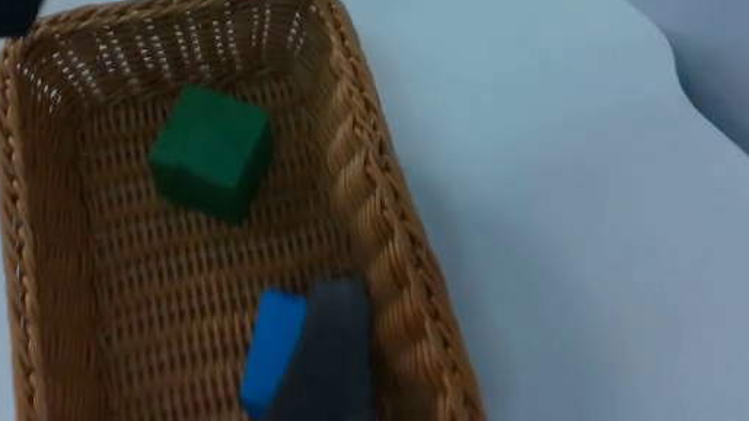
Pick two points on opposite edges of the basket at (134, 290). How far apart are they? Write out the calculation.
Physical size ~ 19.7 cm
Opposite edges: (1, 229), (408, 195)
Apparent size = sqrt((408 - 1)**2 + (229 - 195)**2) = 408 px
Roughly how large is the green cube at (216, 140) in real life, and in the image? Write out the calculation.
Physical size ~ 6.5 cm
Opposite edges: (190, 207), (233, 99)
Apparent size = sqrt((233 - 190)**2 + (207 - 99)**2) = 116 px
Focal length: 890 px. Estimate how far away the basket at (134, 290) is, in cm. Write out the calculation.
Distance = focal length * physical size / apparent size = 890 * 19.7 / 408 = 43.0 cm
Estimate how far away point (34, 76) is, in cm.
48.9
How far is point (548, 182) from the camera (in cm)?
50.8
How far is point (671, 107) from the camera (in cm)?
53.3
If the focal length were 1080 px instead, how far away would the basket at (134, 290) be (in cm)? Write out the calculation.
Distance = focal length * physical size / apparent size = 1080 * 19.7 / 408 = 52.1 cm
